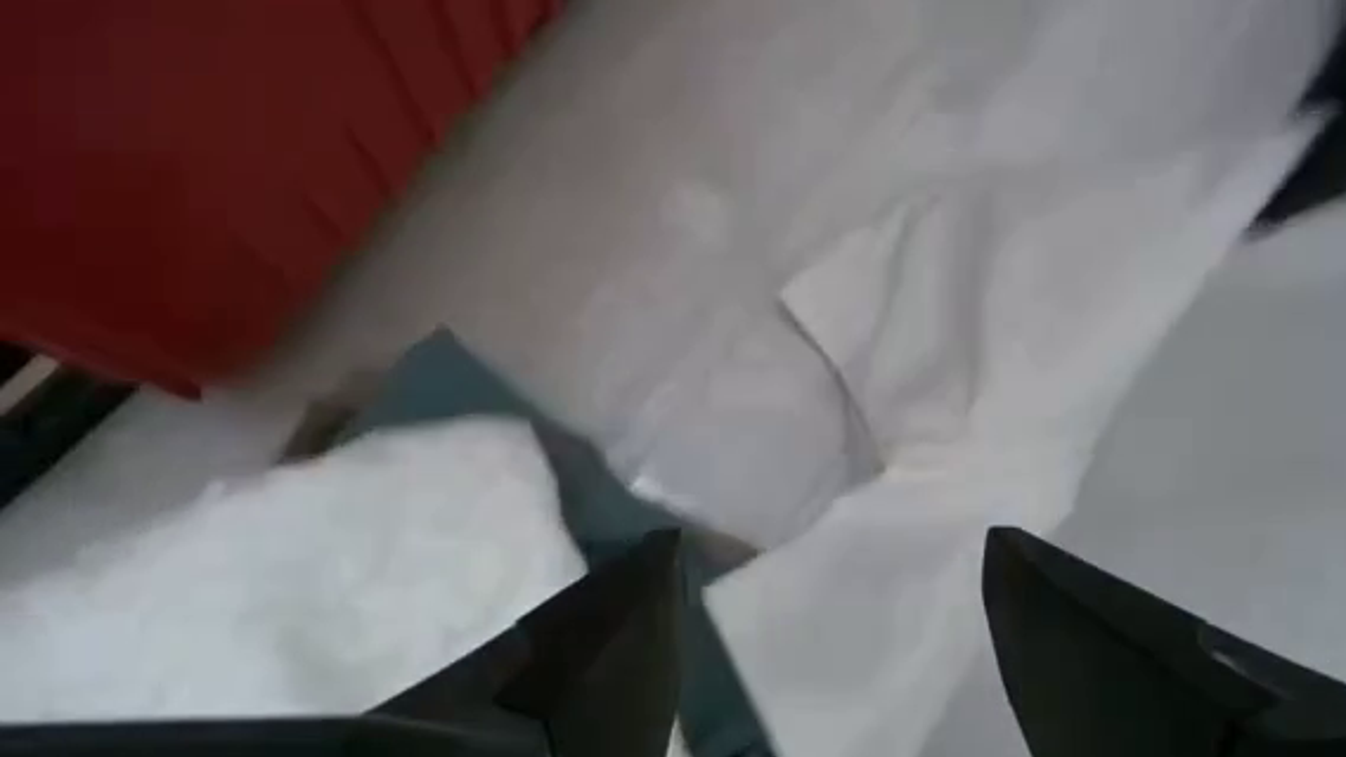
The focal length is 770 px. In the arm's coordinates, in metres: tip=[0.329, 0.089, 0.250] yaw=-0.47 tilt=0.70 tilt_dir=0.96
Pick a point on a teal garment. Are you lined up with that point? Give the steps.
Teal garment: at (443, 386)
Spot straight below the gripper: (730, 657)
Offset right in the picture ≈ -0.122 m
Offset up in the picture ≈ 0.107 m
Picture right, in the arm's axes = (cos(yaw), sin(yaw)) = (cos(-0.47), sin(-0.47)) = (0.892, -0.453)
Picture up, in the arm's axes = (-sin(yaw), cos(yaw)) = (0.453, 0.892)
Move = offset right * picture right + offset up * picture up = -0.122 * (0.892, -0.453) + 0.107 * (0.453, 0.892) = (-0.060, 0.151) m
New position = tip + move = (0.329, 0.089) + (-0.060, 0.151) = (0.269, 0.240) m
Length of the move = sqrt((-0.060)^2 + 0.151^2) = 0.162 m
Lined up (within 0.02 m)? 0.162 >= 0.02, so no
